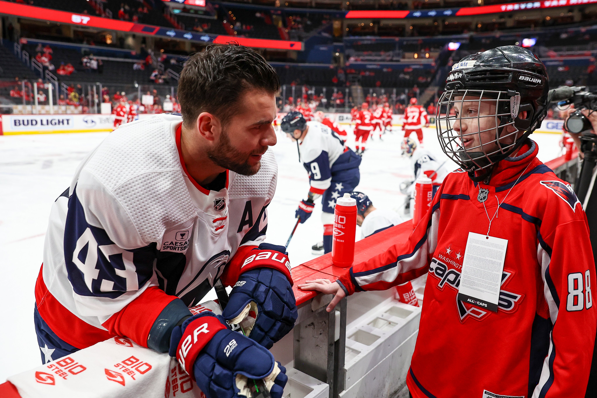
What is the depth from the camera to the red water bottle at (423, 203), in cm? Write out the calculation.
Edges: (421, 174), (417, 224)
True size across the view ≈ 27.2 cm
Size in the image = √((421 − 417)² + (224 − 174)²) = 50 px
Focal length ≈ 420 px
Distance from the camera = focal length × true size / size in the image = 420 × 27.2 / 50 = 228.5 cm
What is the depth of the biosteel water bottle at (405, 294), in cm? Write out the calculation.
Edges: (409, 281), (417, 306)
True size across the view ≈ 13.4 cm
Size in the image = √((417 − 409)² + (306 − 281)²) = 26 px
Distance from the camera = focal length × true size / size in the image = 420 × 13.4 / 26 = 216.5 cm
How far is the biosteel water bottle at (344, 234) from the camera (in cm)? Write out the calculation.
Edges: (347, 193), (341, 267)
True size across the view ≈ 29.2 cm
Size in the image = √((347 − 341)² + (267 − 193)²) = 74 px
Distance from the camera = focal length × true size / size in the image = 420 × 29.2 / 74 = 165.7 cm
